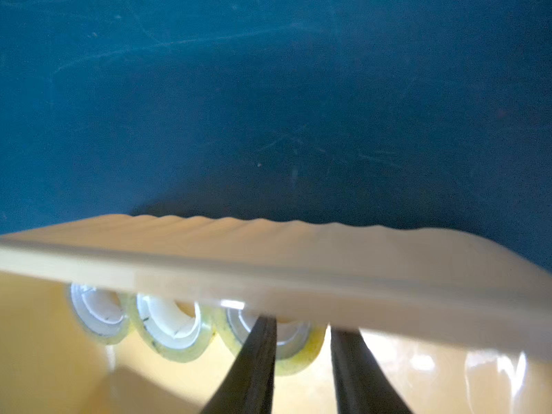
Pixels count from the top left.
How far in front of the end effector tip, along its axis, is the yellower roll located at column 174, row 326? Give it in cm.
0.7 centimetres
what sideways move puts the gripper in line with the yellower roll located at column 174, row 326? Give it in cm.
Left 5.5 centimetres
